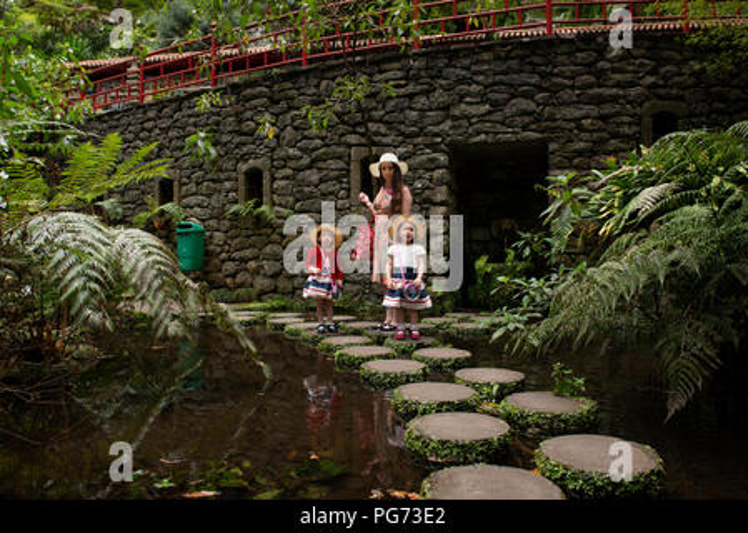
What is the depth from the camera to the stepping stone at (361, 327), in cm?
456.4
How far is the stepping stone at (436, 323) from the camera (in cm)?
506.6
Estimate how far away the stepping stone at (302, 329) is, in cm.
460.2
